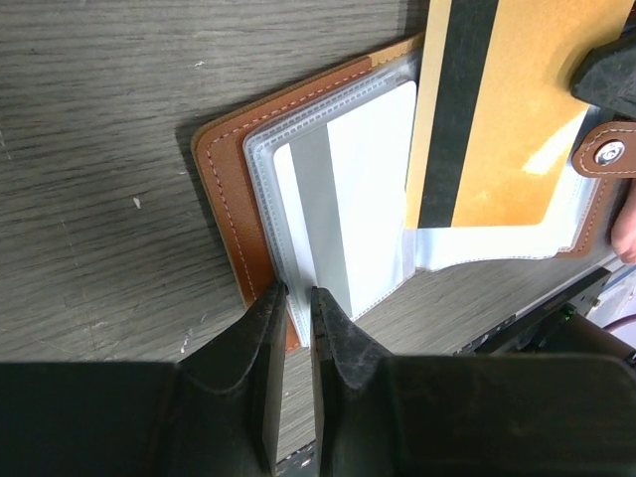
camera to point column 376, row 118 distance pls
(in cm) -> 13.0cm
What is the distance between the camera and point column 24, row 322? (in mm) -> 104mm
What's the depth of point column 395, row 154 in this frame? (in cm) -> 14.2cm
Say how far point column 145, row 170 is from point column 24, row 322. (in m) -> 0.049m
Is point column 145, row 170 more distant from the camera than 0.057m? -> Yes
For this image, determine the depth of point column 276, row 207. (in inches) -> 4.8in
